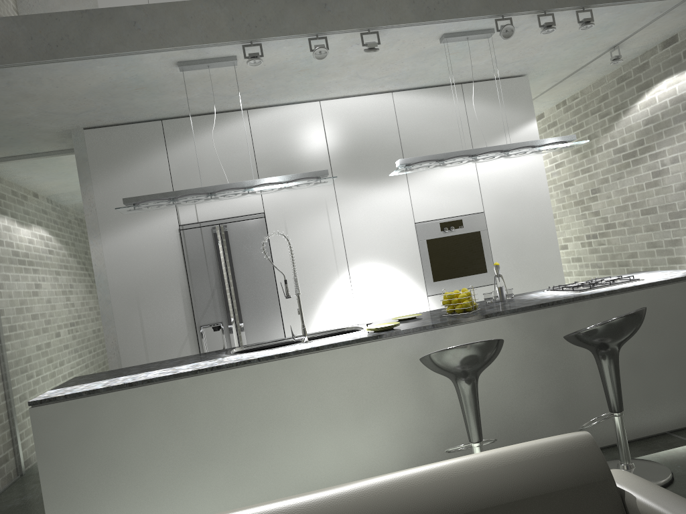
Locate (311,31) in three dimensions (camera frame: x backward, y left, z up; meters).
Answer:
(-3.99, 0.21, 1.51)

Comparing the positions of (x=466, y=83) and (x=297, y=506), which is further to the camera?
(x=466, y=83)

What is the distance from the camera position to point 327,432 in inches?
137

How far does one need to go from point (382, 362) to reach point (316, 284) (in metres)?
1.97

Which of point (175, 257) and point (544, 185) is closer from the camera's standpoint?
point (175, 257)

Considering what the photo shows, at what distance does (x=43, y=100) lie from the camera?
4.38 metres

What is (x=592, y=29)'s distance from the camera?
192 inches

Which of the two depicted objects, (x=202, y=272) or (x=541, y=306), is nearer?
(x=541, y=306)

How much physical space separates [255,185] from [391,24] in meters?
1.45

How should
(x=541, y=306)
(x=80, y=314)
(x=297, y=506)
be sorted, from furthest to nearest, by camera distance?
(x=80, y=314)
(x=541, y=306)
(x=297, y=506)

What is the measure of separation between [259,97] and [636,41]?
3.45 metres

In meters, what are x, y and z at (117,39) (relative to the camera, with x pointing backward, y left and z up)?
(-3.78, 1.44, 1.38)

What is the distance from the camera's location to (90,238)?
5123 mm

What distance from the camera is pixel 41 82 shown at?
4.04 meters

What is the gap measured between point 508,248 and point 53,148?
4.46 meters

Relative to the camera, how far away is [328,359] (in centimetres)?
350

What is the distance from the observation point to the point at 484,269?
568 centimetres

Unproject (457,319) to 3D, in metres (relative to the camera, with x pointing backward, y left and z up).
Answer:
(-3.64, -0.70, -0.38)

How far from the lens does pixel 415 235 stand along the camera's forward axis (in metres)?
5.59

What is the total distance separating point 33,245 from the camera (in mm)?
5655

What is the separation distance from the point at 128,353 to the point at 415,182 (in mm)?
3004

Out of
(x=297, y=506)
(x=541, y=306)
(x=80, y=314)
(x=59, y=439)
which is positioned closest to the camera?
(x=297, y=506)

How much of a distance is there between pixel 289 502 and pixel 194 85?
3.59m
